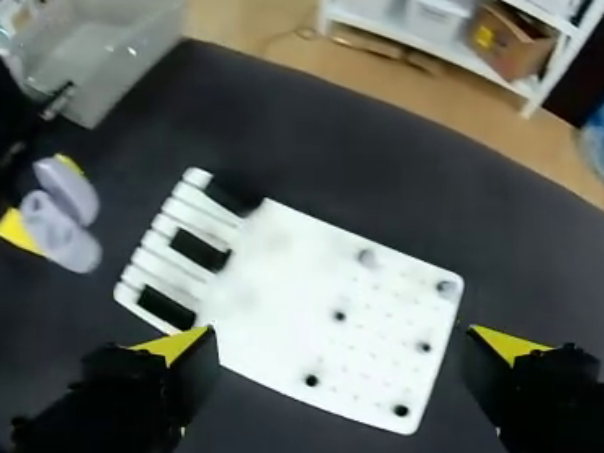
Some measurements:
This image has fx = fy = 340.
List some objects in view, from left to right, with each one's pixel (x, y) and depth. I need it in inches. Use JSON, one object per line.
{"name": "white perforated board", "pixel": [323, 316], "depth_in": 11.1}
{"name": "cardboard box", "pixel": [515, 44], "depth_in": 48.7}

